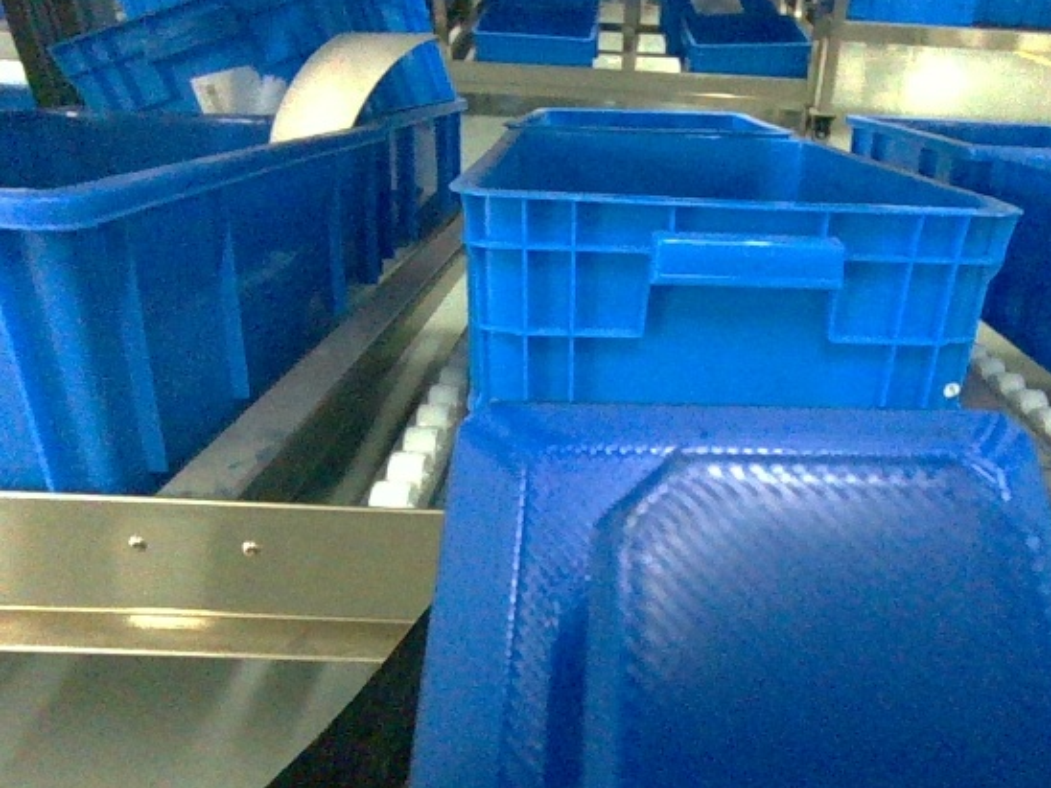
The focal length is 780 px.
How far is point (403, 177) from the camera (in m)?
0.929
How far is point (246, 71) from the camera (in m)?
0.807
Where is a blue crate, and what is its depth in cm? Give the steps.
Pixel: (729, 290)
Opposite edges: (468, 256), (997, 261)
Size in the image = √((997 - 468)² + (261 - 256)²) = 529 px
Physical size ≈ 29.5 cm
Depth = focal length × physical size / size in the image = 780 × 29.5 / 529 = 43.5 cm
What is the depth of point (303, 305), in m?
0.622
